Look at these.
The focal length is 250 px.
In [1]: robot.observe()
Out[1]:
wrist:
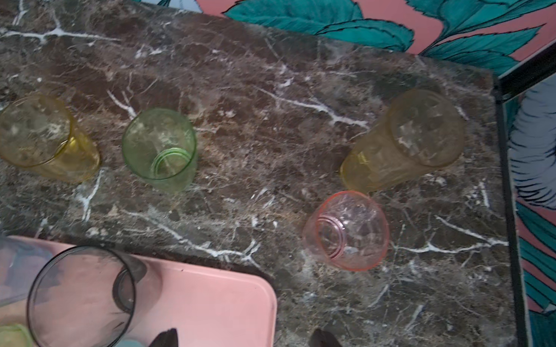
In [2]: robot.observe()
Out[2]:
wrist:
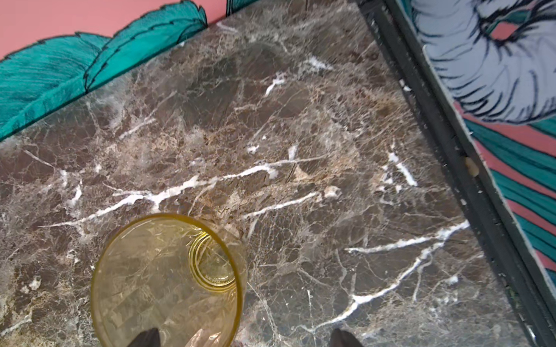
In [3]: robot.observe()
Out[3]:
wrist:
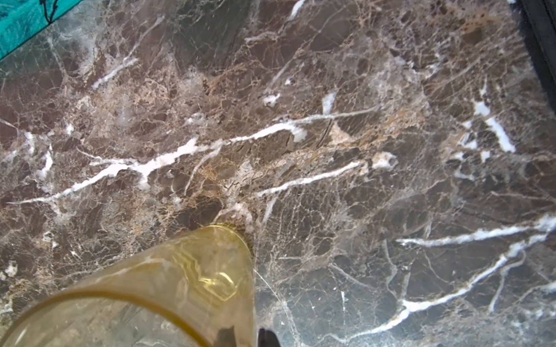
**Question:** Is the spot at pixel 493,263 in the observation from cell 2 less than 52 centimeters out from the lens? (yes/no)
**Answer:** Yes.

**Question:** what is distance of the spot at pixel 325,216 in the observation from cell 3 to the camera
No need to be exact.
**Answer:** 20 centimeters.

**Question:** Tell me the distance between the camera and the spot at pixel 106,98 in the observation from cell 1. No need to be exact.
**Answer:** 37 centimeters.

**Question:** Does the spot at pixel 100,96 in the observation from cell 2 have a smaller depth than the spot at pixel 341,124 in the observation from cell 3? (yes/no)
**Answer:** No.

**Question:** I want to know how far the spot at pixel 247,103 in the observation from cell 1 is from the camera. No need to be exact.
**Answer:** 42 centimeters.

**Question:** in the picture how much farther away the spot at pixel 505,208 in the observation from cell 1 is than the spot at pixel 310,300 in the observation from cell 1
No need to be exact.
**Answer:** 11 centimeters.

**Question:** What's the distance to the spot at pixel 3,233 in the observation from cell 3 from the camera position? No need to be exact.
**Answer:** 21 centimeters.

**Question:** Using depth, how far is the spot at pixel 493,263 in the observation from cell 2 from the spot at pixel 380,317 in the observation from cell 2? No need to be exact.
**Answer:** 12 centimeters.

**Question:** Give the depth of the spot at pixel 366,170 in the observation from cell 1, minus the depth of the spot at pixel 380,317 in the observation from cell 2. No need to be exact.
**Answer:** 9 centimeters.

